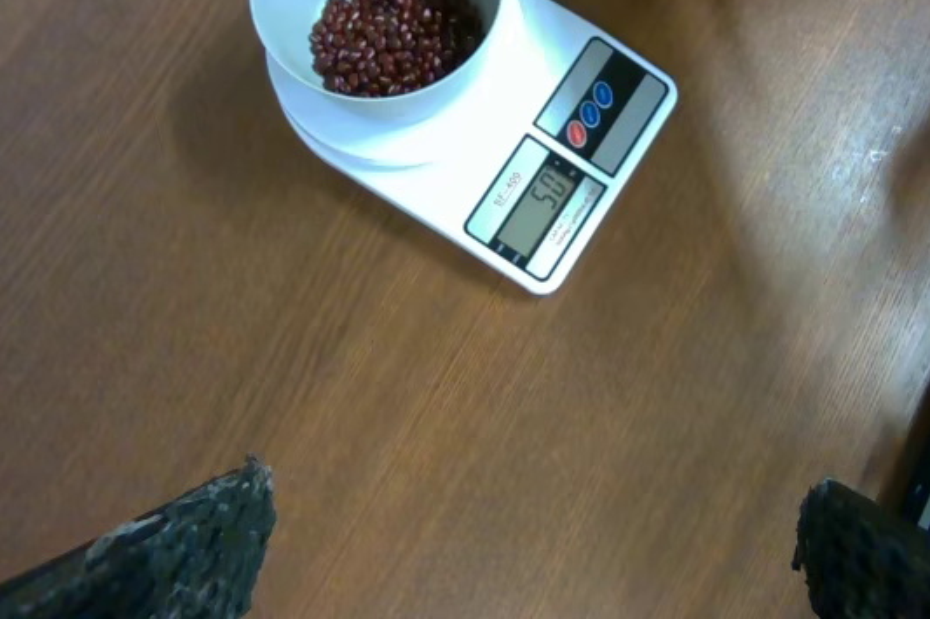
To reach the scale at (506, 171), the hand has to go left.
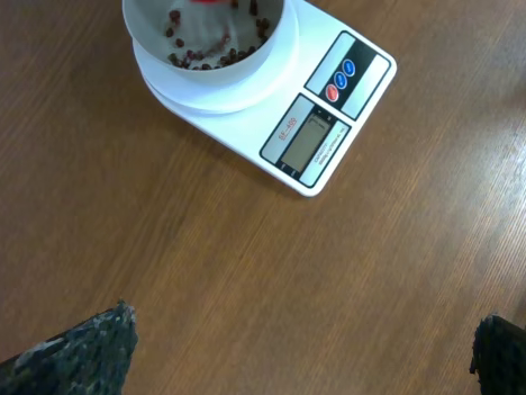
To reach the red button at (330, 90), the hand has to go right.
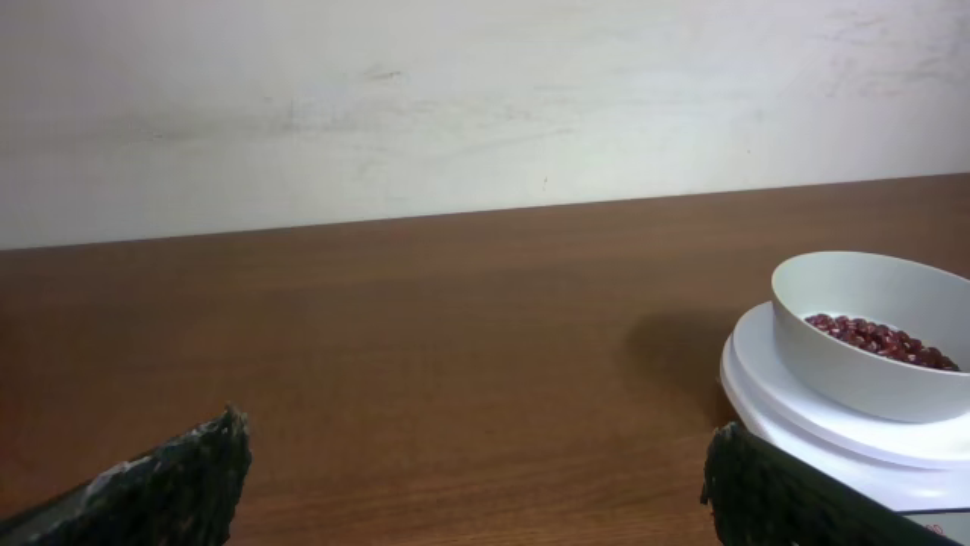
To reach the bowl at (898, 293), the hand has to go right.
